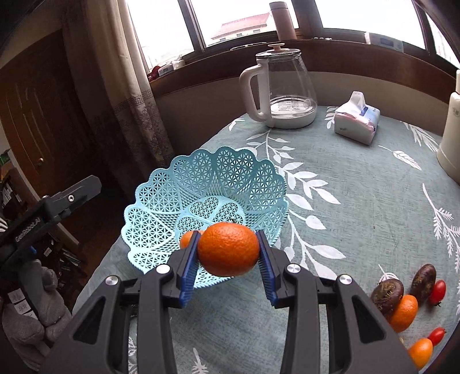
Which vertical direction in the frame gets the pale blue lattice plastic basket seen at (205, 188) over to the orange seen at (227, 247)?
Down
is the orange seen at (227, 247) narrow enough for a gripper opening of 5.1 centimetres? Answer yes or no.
Yes
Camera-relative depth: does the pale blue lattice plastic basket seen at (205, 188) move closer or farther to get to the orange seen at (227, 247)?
Closer
